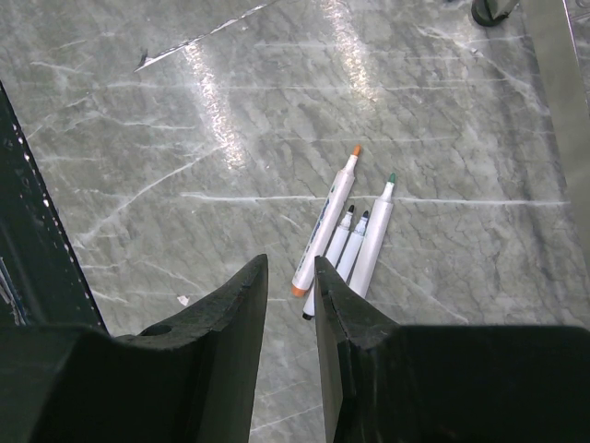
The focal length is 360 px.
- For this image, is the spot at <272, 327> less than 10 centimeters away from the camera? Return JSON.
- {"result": false}
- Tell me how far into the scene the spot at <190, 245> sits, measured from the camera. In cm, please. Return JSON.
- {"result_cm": 27.3}
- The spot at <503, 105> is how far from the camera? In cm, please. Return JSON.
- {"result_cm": 23.5}
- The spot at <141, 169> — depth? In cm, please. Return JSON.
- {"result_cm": 27.2}
